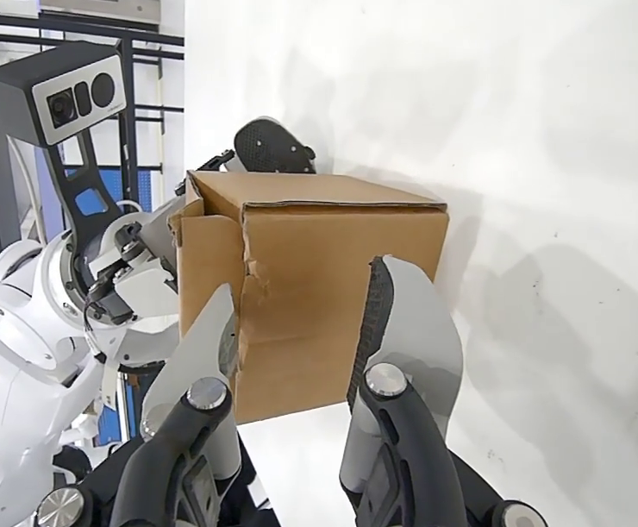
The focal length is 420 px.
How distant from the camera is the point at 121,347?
0.887 ft

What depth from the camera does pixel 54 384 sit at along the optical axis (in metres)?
0.33

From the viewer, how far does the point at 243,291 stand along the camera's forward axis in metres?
0.13

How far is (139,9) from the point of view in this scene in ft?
11.96

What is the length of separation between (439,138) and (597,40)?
0.202 feet

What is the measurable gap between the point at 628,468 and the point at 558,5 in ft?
0.41

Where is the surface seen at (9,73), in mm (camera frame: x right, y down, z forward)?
(-149, -90, 194)

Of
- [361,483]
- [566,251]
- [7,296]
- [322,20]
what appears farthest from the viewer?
[7,296]

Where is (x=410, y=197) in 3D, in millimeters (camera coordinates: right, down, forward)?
(33, -23, 161)

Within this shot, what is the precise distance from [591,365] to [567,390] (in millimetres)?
11

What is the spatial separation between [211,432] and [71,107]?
8.22 inches

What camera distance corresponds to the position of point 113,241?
230mm

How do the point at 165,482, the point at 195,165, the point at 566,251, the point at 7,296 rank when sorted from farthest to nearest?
1. the point at 195,165
2. the point at 7,296
3. the point at 566,251
4. the point at 165,482

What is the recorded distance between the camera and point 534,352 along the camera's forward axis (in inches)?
5.06

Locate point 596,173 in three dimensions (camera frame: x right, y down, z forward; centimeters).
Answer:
(7.2, -2.3, 11.0)

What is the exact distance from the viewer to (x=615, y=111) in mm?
105

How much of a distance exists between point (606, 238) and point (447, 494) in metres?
0.08

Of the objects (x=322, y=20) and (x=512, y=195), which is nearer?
(x=512, y=195)

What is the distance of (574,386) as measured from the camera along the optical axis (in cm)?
11.7

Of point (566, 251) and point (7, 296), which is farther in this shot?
point (7, 296)

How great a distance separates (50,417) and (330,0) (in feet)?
1.24

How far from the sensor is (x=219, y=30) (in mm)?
406

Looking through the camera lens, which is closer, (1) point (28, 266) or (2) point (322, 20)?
(2) point (322, 20)
